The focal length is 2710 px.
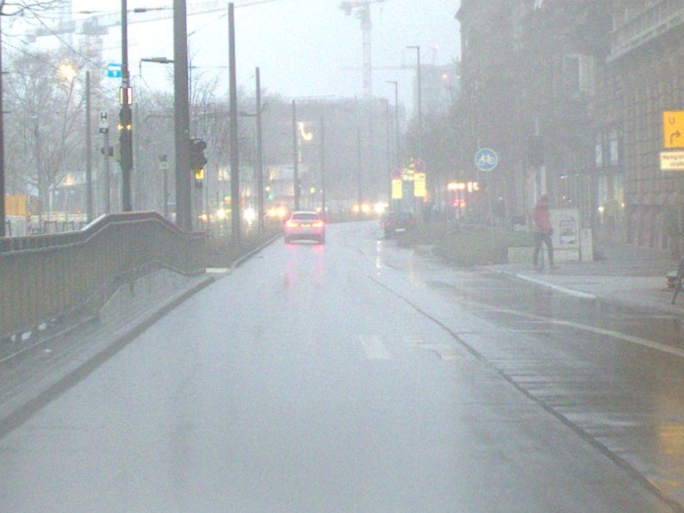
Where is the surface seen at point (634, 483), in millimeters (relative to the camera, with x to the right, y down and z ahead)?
(4950, 3823, 46002)

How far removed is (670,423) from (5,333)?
2555 centimetres

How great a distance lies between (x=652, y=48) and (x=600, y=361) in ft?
16.9

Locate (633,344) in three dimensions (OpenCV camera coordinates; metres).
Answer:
(4.94, 1.48, 45.91)

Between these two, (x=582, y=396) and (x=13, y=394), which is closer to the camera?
(x=13, y=394)

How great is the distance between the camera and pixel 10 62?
23.5 m

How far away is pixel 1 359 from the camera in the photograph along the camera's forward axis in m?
21.1

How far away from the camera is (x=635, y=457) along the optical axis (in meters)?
44.2

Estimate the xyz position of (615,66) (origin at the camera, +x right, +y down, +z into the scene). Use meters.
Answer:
(4.63, -3.19, 45.91)

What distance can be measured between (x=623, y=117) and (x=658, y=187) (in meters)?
1.31

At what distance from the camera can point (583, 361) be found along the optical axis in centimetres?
4442

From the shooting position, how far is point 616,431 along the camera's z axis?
151 ft

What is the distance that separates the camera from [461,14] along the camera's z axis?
44.4 m

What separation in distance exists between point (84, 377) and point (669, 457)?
2489 cm

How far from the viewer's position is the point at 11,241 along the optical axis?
885 inches

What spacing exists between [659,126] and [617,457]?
5.78m

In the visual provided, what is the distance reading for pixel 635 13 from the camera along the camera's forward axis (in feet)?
145

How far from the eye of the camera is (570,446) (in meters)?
46.0

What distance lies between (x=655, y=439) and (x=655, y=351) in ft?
4.68
